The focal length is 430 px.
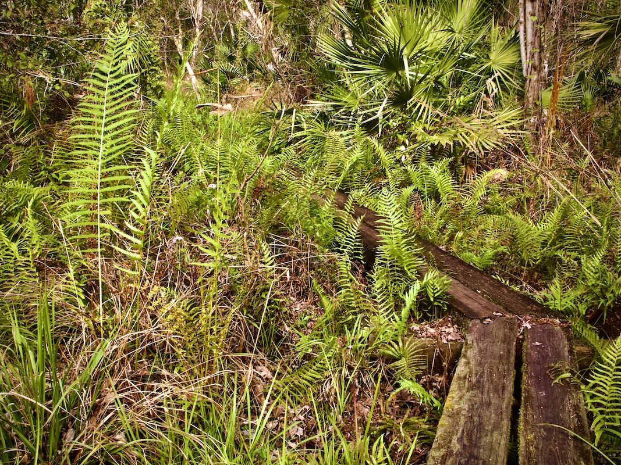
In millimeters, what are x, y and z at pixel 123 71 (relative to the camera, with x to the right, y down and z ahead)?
(-950, -819, 2175)

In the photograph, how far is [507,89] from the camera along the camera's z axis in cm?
517

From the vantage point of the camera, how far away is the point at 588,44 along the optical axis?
13.7 feet

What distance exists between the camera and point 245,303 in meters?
2.32

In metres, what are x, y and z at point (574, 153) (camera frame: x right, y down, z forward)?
(2.75, -0.83, 4.47)

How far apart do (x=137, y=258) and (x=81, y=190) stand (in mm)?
398

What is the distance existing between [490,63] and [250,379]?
4.84 metres

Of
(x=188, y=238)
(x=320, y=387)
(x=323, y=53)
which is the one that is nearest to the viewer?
(x=320, y=387)

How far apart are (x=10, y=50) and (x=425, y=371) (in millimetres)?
4316

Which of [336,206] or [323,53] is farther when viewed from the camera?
[323,53]

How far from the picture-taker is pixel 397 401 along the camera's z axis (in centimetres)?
216

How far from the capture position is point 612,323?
2.41 m

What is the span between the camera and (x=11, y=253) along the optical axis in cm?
234

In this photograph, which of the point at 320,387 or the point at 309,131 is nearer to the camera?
the point at 320,387

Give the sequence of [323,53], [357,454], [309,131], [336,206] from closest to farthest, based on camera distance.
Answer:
[357,454] → [336,206] → [309,131] → [323,53]

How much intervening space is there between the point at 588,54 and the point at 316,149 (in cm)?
275

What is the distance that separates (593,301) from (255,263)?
193cm

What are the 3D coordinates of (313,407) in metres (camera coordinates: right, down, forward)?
(0.02, 0.77, 1.88)

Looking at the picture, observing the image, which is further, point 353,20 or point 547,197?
point 353,20

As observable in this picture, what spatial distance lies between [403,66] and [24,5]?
3.56 metres

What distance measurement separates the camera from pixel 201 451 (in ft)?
5.17

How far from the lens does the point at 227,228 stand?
8.29 ft

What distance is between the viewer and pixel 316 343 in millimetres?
2137
